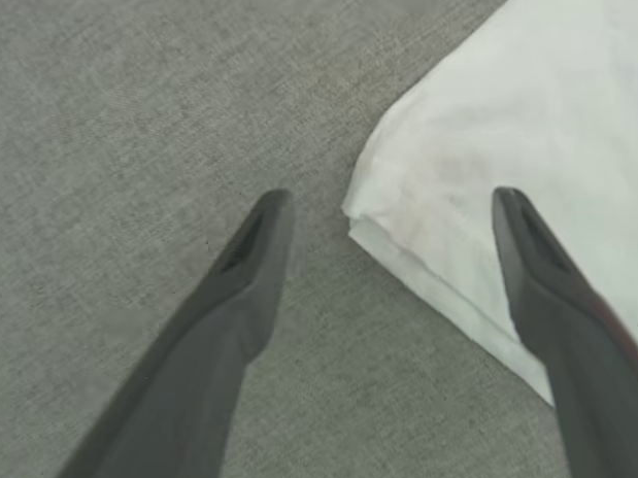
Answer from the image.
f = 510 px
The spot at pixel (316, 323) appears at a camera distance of 15 centimeters.
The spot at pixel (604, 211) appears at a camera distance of 13 centimeters.
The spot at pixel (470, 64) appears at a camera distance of 13 centimeters.
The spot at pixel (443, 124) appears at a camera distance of 13 centimeters.
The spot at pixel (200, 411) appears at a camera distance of 7 centimeters.
